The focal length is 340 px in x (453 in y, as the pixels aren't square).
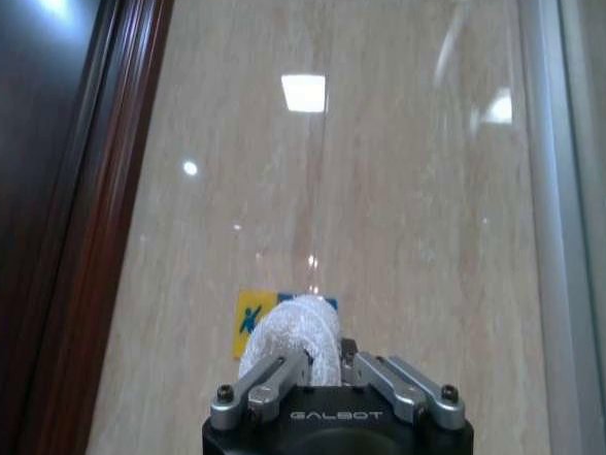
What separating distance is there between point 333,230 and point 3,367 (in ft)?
1.660

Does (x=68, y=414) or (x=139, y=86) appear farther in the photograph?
(x=139, y=86)

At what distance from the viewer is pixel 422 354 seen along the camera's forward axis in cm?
35.4

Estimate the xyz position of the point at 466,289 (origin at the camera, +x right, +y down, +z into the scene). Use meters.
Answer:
(0.182, 0.051, 0.365)

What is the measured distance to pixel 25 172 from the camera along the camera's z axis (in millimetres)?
567

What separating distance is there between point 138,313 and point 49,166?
1.058ft

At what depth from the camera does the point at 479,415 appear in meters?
0.334

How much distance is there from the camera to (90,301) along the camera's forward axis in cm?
39.1

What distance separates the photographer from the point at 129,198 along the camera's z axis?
0.426 m

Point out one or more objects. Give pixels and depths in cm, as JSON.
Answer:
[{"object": "towel", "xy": [297, 338], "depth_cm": 18.1}]

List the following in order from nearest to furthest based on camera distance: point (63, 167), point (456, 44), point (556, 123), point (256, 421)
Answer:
point (256, 421) → point (556, 123) → point (456, 44) → point (63, 167)

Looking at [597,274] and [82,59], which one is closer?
[597,274]

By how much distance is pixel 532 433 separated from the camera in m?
0.325

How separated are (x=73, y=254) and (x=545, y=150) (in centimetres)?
66.0

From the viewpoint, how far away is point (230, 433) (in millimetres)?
114

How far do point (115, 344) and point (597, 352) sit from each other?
0.508m

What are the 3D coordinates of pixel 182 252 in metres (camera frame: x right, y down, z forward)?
(-0.146, 0.023, 0.410)

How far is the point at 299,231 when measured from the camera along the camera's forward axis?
400 mm
